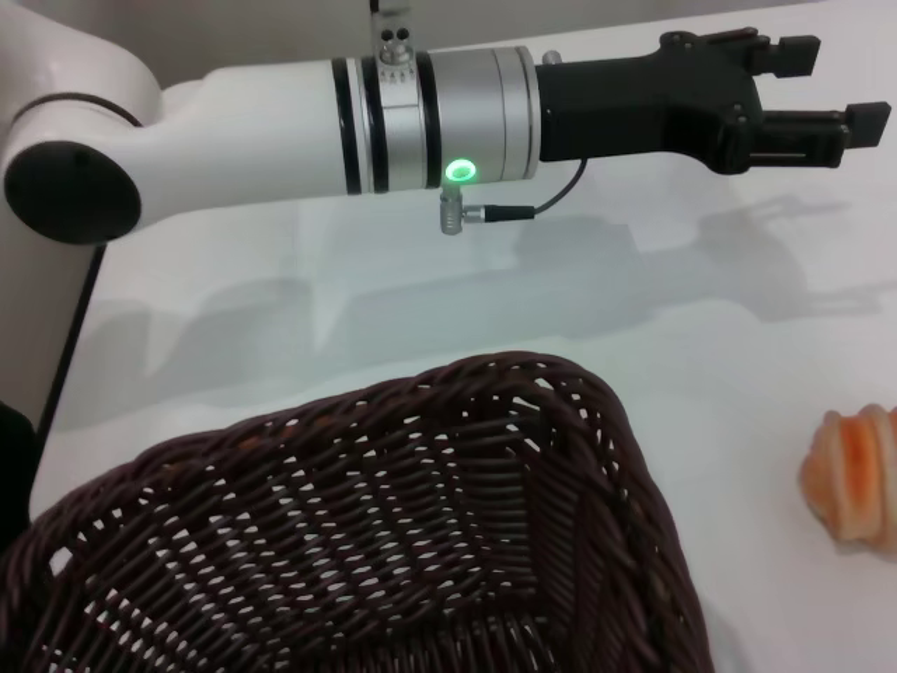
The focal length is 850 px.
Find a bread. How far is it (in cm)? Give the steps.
Pixel: (855, 470)
Edge pixels: (847, 417), (847, 546)
Apparent size = 546 - 417 = 129 px
Real size ≈ 5.7 cm
Depth = focal length · real size / apparent size = 850 · 5.7 / 129 = 37.6 cm
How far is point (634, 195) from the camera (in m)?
0.567
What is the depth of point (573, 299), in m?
0.506
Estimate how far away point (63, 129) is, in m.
0.314
